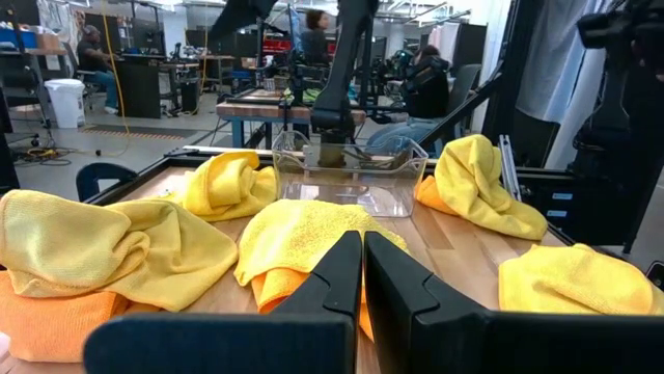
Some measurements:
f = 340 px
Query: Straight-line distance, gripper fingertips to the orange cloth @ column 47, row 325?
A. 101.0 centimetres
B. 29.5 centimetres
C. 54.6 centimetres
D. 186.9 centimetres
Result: B
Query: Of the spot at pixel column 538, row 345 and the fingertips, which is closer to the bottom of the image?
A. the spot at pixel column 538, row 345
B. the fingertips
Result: A
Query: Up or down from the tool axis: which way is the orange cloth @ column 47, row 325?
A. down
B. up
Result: A
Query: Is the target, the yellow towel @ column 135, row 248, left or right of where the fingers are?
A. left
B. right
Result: A
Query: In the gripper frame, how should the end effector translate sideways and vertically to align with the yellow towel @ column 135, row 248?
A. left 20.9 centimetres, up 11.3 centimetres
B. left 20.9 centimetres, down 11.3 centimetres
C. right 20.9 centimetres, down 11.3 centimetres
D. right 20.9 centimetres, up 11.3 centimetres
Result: B
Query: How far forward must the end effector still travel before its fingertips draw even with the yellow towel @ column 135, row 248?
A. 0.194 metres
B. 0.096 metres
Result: A
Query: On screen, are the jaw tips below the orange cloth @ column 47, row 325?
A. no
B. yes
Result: A
